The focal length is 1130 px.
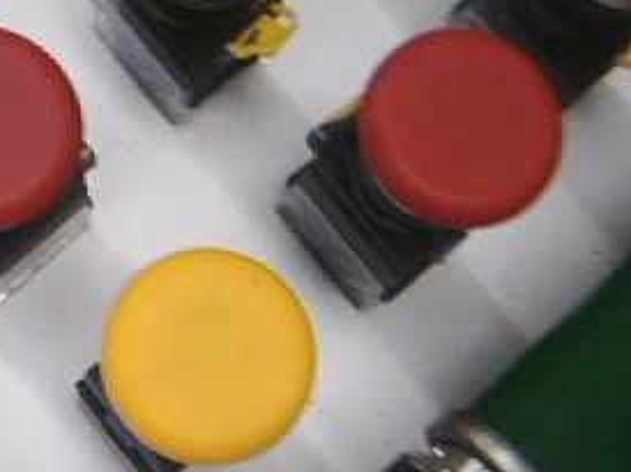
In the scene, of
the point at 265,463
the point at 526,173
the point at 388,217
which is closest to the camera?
the point at 526,173

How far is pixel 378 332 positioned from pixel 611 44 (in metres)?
0.08

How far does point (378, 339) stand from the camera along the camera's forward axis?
0.920ft

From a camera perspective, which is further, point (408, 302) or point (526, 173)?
point (408, 302)

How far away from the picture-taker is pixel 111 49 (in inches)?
11.10

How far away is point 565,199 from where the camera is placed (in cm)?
30.0

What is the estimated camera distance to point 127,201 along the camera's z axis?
275 millimetres

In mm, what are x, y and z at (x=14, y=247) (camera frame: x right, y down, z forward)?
(-62, 2, 230)

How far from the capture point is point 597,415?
0.701ft

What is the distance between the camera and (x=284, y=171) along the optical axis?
0.939 feet

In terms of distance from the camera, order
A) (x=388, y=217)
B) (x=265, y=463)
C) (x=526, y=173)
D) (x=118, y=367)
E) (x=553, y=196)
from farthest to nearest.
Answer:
(x=553, y=196), (x=265, y=463), (x=388, y=217), (x=526, y=173), (x=118, y=367)

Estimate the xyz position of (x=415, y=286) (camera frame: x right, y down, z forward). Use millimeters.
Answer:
(25, 13, 286)

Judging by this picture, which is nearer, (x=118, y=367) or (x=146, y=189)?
(x=118, y=367)

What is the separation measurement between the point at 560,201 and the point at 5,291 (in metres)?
0.14

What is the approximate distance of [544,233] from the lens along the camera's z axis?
29.7cm

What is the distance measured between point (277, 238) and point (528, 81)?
0.08 metres

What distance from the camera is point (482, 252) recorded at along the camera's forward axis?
0.29 metres

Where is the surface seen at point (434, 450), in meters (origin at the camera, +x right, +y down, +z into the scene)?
(0.022, 0.040, 0.212)

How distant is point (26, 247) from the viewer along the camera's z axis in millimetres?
235

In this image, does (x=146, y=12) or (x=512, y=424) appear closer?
(x=512, y=424)

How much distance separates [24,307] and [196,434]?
89 millimetres

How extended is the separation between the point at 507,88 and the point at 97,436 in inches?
4.72

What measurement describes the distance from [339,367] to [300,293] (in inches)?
0.80
